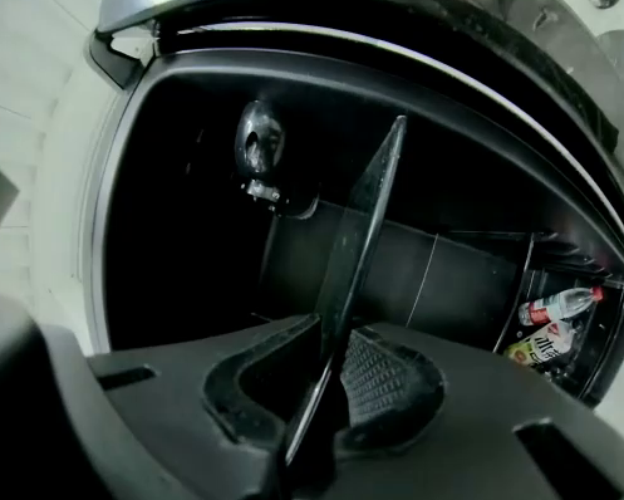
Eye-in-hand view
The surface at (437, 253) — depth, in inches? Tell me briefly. In this image, the depth of the surface at (437, 253) is roughly 13.2 inches.
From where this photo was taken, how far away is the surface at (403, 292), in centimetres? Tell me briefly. The distance from the camera to the surface at (403, 292) is 35.3 centimetres.
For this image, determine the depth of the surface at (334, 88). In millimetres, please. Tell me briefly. The distance between the lens and the surface at (334, 88) is 67 millimetres.
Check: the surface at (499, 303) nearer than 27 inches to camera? yes
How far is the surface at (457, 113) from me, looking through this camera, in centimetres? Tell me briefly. From the viewpoint of this photo, the surface at (457, 113) is 5.9 centimetres away.
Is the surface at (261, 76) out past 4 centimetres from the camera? yes
